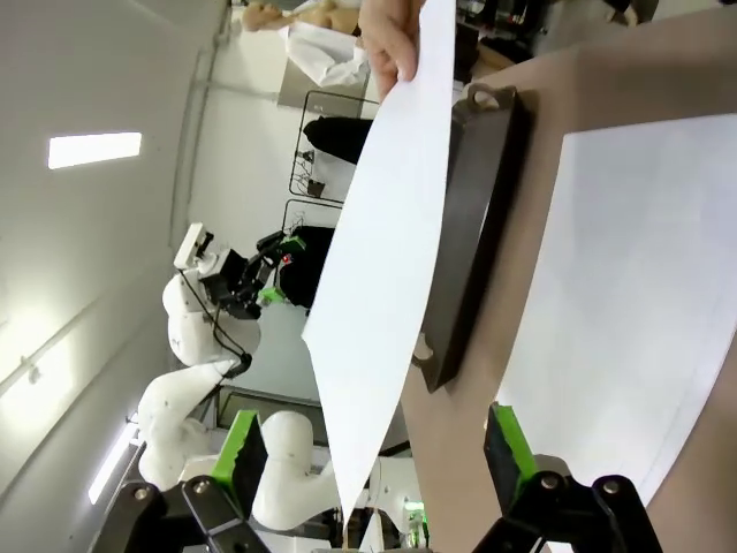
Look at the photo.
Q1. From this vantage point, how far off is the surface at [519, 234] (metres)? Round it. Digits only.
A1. 0.4

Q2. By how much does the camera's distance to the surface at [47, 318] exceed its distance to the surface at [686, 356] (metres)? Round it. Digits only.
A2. 1.9

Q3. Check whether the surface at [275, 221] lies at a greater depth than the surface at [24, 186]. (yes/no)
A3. Yes.

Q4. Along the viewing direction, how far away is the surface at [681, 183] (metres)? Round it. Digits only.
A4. 0.2

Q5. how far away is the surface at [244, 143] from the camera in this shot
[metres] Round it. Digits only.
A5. 4.1

